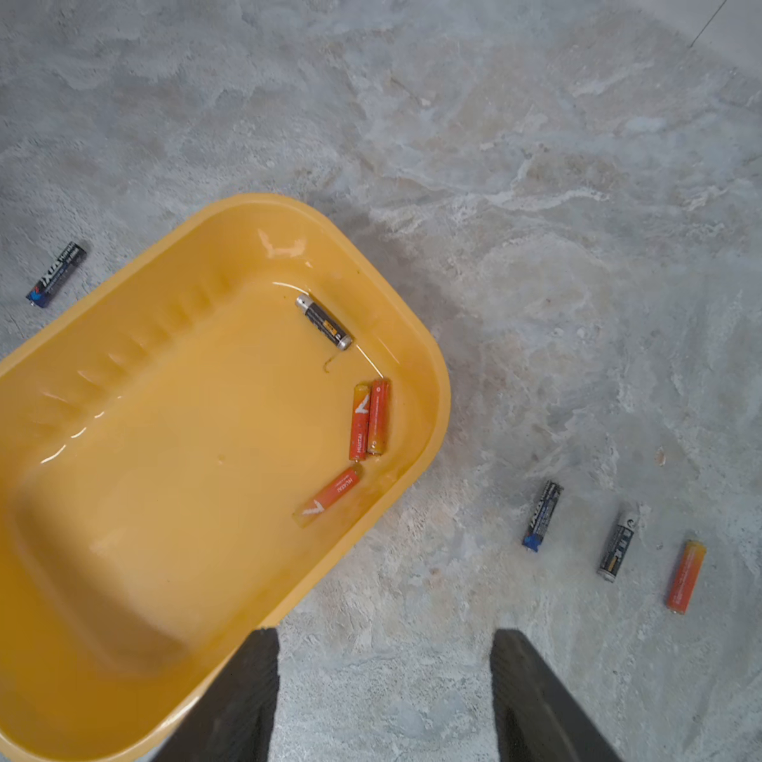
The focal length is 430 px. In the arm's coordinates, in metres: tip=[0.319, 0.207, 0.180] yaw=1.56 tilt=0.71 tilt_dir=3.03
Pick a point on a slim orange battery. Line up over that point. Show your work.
Slim orange battery: pixel (361, 395)
Spot straight below the gripper: (360, 562)
Error right in the image ≈ -0.003 m
Error up in the image ≈ 0.095 m
Image right, in the arm's axes = (cos(yaw), sin(yaw)) = (cos(1.56), sin(1.56)) = (0.011, 1.000)
Image up, in the arm's axes = (-sin(yaw), cos(yaw)) = (-1.000, 0.011)
Move = error right × image right + error up × image up = -0.003 × (0.011, 1.000) + 0.095 × (-1.000, 0.011) = (-0.095, -0.002) m
New position = tip + move = (0.319, 0.207) + (-0.095, -0.002) = (0.224, 0.205) m
Distance to move = √((-0.095)² + (-0.002)²) = 0.095 m
Lined up already (within 0.02 m)? 0.095 ≥ 0.02, so no
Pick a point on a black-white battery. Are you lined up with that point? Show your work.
Black-white battery: pixel (628, 517)
Spot straight below the gripper: (360, 562)
Error right in the image ≈ 0.171 m
Error up in the image ≈ 0.027 m
Image right, in the arm's axes = (cos(yaw), sin(yaw)) = (cos(1.56), sin(1.56)) = (0.011, 1.000)
Image up, in the arm's axes = (-sin(yaw), cos(yaw)) = (-1.000, 0.011)
Move = error right × image right + error up × image up = 0.171 × (0.011, 1.000) + 0.027 × (-1.000, 0.011) = (-0.025, 0.171) m
New position = tip + move = (0.319, 0.207) + (-0.025, 0.171) = (0.294, 0.378) m
Distance to move = √((-0.025)² + 0.171²) = 0.173 m
Lined up (within 0.02 m)? 0.173 ≥ 0.02, so no
